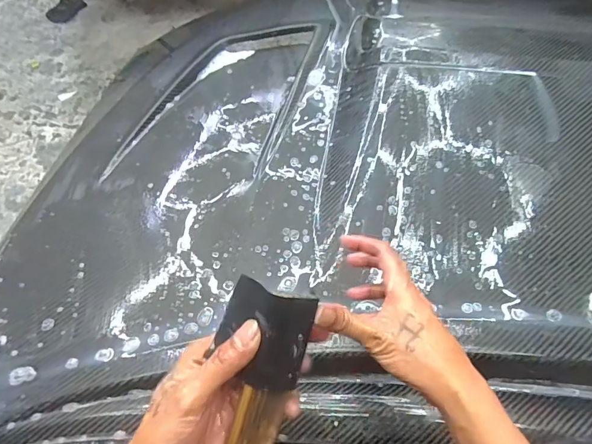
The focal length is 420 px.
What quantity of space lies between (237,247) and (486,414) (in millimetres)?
343

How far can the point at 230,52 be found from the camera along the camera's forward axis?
748mm

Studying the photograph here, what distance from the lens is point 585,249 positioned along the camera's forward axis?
1.541 feet

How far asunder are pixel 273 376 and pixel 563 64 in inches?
22.73

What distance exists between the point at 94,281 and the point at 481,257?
1.545 ft

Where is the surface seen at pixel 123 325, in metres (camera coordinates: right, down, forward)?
(-0.198, 0.119, 0.501)

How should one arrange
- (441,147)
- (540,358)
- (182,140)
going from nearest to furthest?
(540,358), (441,147), (182,140)

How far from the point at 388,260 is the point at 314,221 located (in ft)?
0.58

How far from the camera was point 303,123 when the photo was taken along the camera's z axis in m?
0.61

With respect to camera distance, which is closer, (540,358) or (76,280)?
(540,358)

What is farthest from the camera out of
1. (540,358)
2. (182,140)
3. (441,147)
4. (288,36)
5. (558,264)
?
(288,36)

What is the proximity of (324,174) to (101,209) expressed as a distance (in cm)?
30.4

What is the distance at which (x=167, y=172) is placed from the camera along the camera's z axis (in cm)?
60.2

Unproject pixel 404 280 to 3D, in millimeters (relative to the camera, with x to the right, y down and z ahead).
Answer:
(92, 49, 345)

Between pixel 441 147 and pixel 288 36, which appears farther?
pixel 288 36

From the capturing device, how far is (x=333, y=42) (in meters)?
0.70

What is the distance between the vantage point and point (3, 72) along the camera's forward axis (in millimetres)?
1252

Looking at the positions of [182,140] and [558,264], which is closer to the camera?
[558,264]

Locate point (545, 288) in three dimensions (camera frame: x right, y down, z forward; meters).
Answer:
(0.290, 0.077, 0.464)

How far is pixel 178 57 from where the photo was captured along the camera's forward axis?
761mm

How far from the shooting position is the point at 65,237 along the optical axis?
1.875ft

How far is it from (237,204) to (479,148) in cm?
32.3

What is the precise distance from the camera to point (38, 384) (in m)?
0.48
